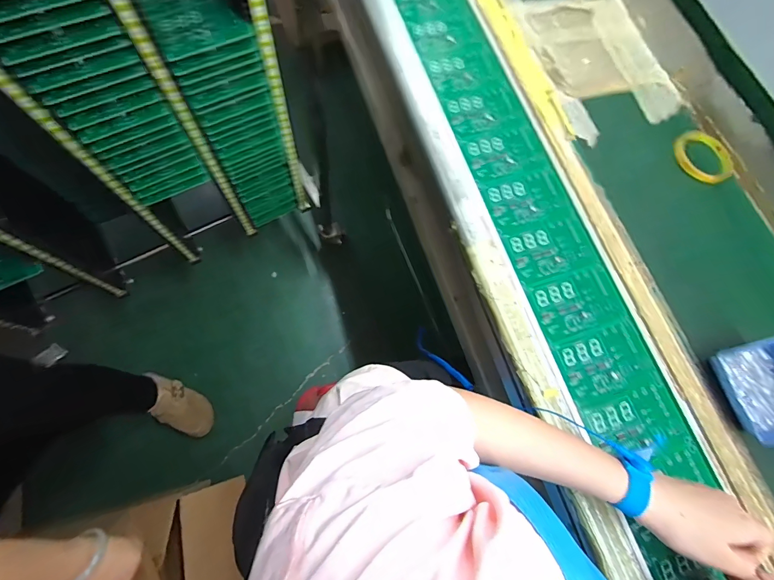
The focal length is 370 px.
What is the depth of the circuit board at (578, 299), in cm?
46.4
